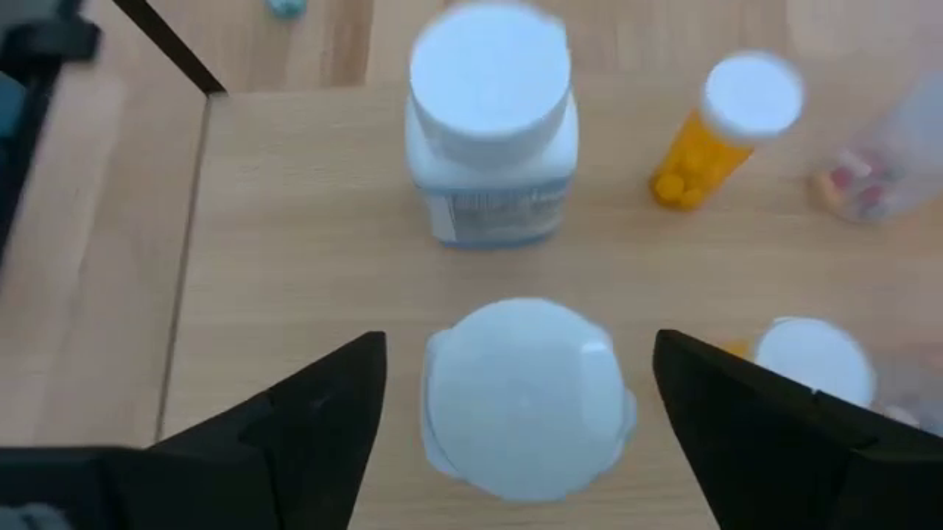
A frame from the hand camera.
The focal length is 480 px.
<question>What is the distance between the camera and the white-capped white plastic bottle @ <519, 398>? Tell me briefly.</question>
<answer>The depth is 9 centimeters.</answer>
